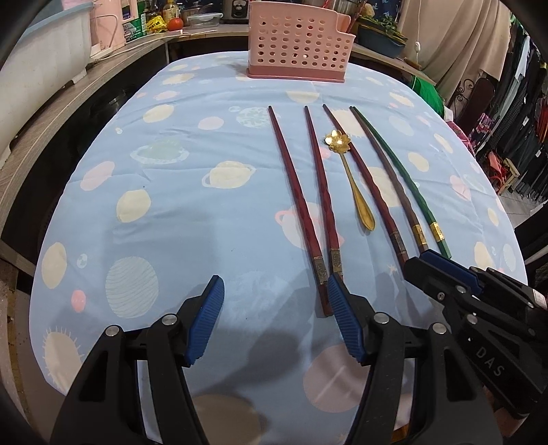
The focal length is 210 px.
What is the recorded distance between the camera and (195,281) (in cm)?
12.6

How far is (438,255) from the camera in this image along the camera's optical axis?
112 millimetres

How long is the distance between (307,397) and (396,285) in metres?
0.10

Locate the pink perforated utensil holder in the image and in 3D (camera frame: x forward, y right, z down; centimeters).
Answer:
(297, 41), at (24.7, 3.7, -29.4)

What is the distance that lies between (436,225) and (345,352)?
148 millimetres

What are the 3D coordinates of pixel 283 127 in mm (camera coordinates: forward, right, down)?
(216, 10, -105)

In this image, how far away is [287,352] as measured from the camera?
0.11m

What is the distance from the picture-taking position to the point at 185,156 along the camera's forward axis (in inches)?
7.20

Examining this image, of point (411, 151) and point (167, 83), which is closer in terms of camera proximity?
point (411, 151)

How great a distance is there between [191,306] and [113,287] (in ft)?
0.28

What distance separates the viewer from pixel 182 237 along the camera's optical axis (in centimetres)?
14.1

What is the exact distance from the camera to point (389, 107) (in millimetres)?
288

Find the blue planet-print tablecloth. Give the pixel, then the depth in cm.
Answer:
(171,205), 15.3 cm

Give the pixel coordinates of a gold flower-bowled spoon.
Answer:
[352, 177]

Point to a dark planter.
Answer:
(380, 41)

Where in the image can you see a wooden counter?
(68,113)

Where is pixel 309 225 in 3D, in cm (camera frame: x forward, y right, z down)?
(15.2, 2.5, 0.2)

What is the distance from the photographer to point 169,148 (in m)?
0.19

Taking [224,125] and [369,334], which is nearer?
[369,334]

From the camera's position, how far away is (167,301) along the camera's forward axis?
0.12 meters

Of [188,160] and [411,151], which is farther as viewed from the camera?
[411,151]

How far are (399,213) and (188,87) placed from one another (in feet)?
1.13
